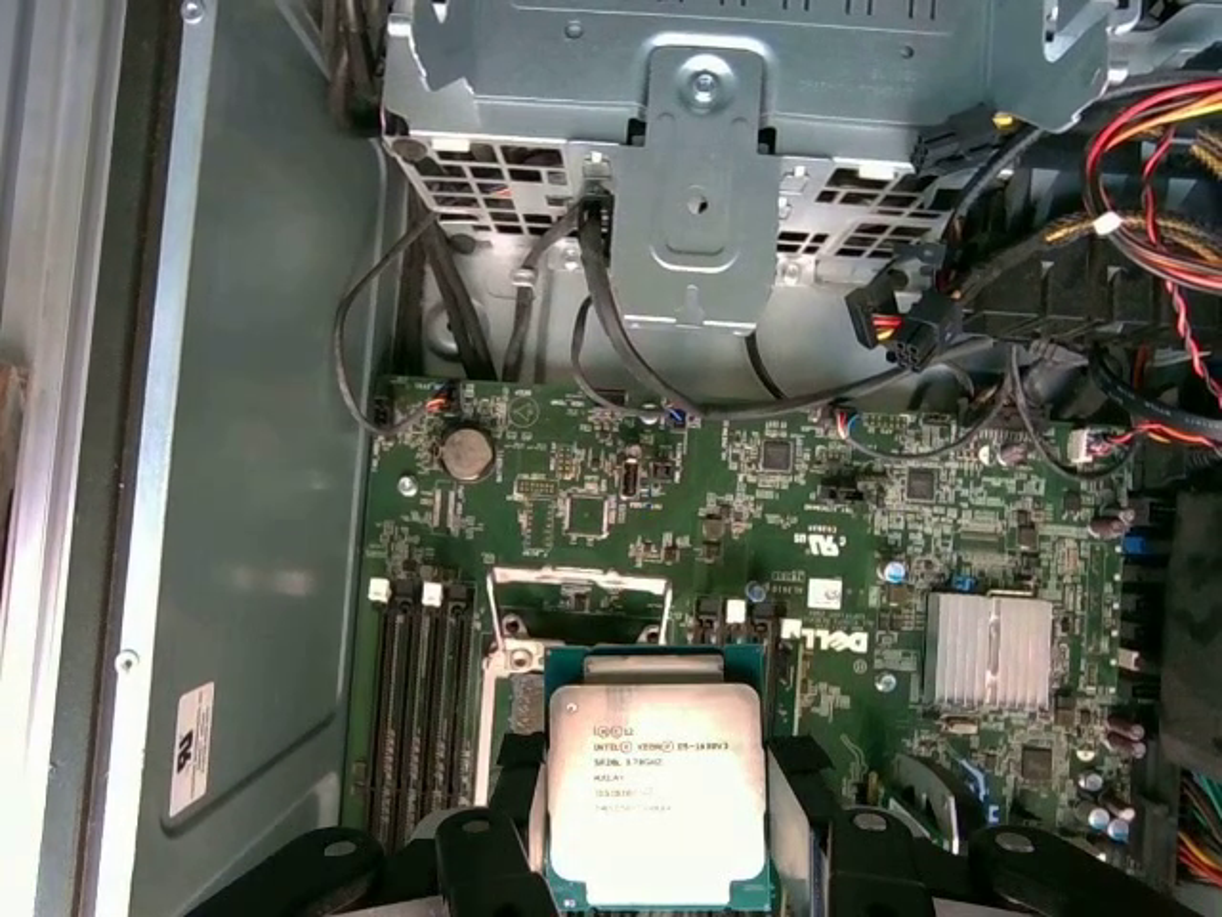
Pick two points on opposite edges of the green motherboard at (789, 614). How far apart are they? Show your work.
Real size ≈ 30.1 cm
Opposite edges: (359, 614), (1117, 614)
Size in the image = 1117 - 359 = 758 px
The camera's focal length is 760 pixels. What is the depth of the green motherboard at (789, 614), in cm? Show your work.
Distance from the camera = focal length · real size / size in the image = 760 · 30.1 / 758 = 30.2 cm
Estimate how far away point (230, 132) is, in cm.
18.5
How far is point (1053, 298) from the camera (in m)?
0.227
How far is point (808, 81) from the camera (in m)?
0.225
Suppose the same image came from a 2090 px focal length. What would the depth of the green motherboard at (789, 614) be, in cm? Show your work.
Distance from the camera = focal length · real size / size in the image = 2090 · 30.1 / 758 = 83.0 cm
